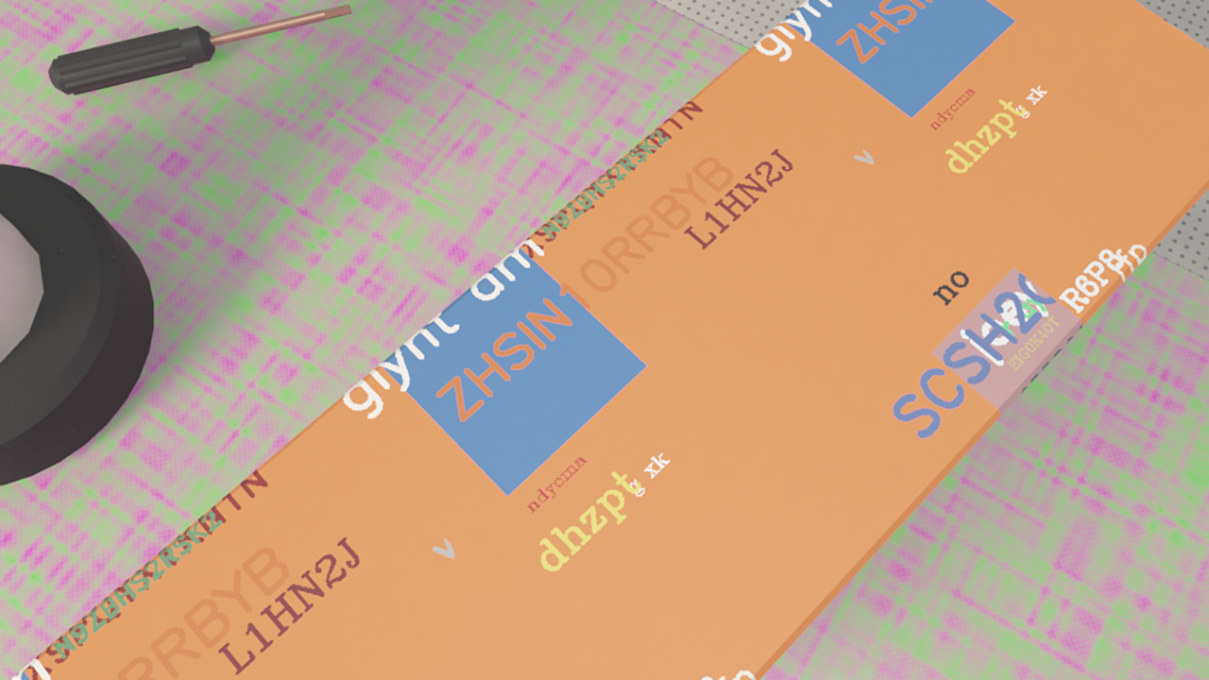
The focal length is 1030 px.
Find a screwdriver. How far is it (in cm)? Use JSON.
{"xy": [159, 54], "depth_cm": 38.6}
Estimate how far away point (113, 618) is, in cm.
11.5
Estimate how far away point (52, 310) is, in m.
0.32
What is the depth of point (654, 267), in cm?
13.1
